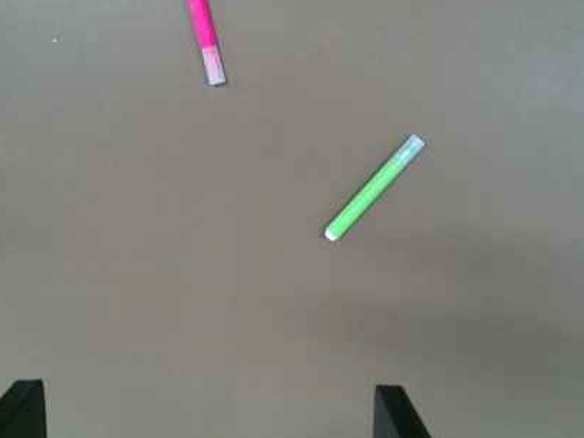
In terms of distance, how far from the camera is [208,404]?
2.062 ft

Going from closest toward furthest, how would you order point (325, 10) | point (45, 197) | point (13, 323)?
point (325, 10) < point (45, 197) < point (13, 323)

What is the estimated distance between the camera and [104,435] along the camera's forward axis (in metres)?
0.638

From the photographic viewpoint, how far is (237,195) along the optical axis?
1.859 ft

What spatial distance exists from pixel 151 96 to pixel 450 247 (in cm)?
33.8

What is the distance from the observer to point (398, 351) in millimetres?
614

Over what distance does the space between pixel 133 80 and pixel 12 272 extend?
0.248 meters

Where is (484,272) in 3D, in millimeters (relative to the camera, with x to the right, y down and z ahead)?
(198, 54, 592)

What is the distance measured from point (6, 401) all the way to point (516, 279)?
1.811 ft

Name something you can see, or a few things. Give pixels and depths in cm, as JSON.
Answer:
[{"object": "magenta pen", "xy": [197, 10], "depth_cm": 51.2}, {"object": "green pen", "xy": [373, 187], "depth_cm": 55.4}]

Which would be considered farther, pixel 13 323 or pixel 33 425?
pixel 13 323

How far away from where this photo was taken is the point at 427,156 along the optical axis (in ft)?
1.837

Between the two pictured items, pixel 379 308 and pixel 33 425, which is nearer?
pixel 33 425

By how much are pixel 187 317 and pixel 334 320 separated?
0.517 ft

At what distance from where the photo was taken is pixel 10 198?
0.563 m

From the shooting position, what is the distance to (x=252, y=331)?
1.988 feet

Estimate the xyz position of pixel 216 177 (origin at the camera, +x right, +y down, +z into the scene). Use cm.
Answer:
(-7.7, -4.3, 56.1)

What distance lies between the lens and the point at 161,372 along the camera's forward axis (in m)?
0.618
